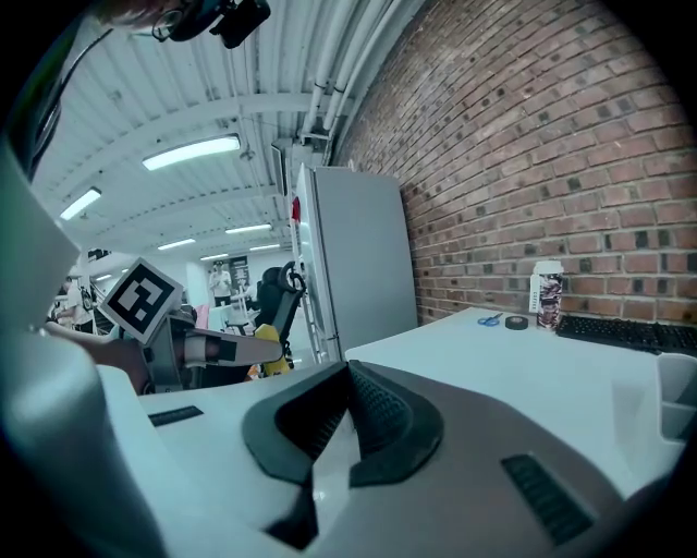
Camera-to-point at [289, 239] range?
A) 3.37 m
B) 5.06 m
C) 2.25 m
A
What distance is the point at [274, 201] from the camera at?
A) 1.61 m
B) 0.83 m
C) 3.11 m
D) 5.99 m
C
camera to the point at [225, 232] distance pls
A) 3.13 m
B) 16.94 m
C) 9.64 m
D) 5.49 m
A
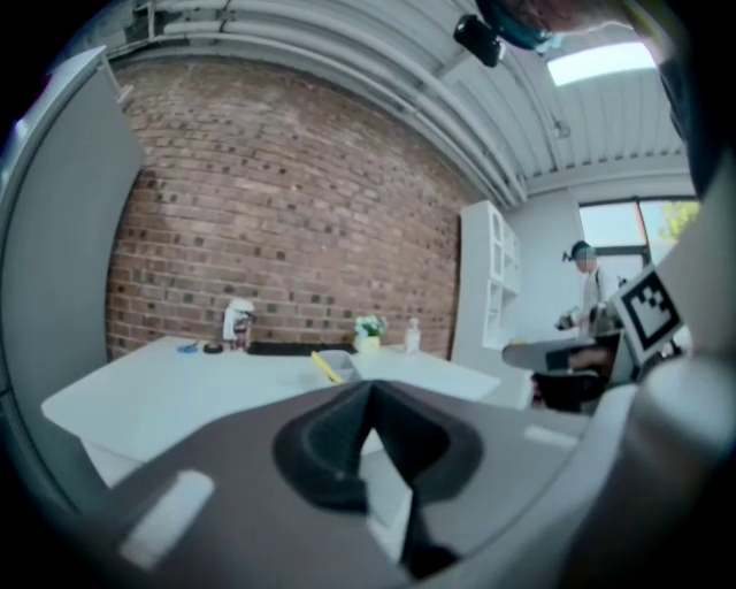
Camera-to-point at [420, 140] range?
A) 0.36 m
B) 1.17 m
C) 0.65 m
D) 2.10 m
B
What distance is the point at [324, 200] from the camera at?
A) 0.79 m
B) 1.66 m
A
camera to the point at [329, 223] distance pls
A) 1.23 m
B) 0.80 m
B
